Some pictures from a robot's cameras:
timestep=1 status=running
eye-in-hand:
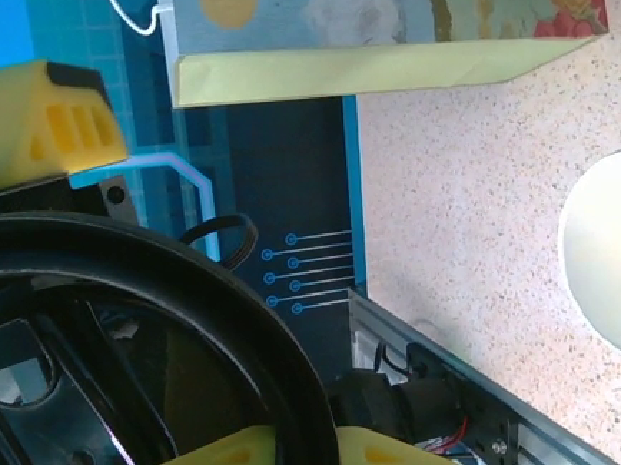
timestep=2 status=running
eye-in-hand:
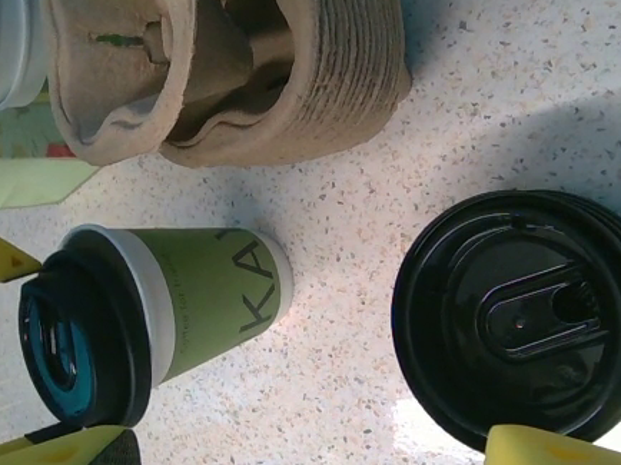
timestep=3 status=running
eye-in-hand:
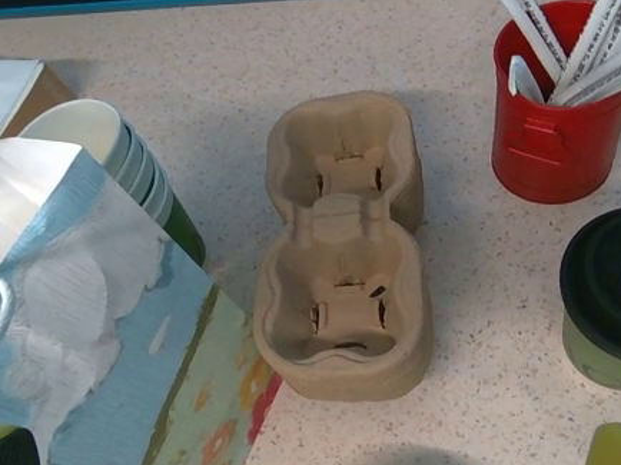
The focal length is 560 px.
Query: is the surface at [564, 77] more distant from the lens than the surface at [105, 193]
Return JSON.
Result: {"value": true}
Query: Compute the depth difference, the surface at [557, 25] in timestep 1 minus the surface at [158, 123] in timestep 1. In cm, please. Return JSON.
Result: {"value_cm": -41.9}
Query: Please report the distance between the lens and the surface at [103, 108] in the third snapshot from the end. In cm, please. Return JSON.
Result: {"value_cm": 14.7}
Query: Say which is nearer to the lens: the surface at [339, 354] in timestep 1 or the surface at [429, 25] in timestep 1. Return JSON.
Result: {"value": "surface at [429, 25] in timestep 1"}
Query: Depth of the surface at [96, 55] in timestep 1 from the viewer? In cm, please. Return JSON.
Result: {"value_cm": 73.3}
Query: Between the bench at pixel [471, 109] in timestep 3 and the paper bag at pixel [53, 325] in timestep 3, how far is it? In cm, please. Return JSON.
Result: {"value_cm": 41.2}
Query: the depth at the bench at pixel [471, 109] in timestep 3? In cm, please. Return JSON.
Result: {"value_cm": 50.9}
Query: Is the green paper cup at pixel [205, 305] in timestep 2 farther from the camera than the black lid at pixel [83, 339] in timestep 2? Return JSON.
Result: {"value": true}
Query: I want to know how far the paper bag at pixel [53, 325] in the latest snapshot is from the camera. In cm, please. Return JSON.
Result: {"value_cm": 21.1}
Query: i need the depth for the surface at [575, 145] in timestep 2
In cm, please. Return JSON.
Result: {"value_cm": 22.3}
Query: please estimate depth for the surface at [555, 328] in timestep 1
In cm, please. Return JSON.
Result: {"value_cm": 43.9}
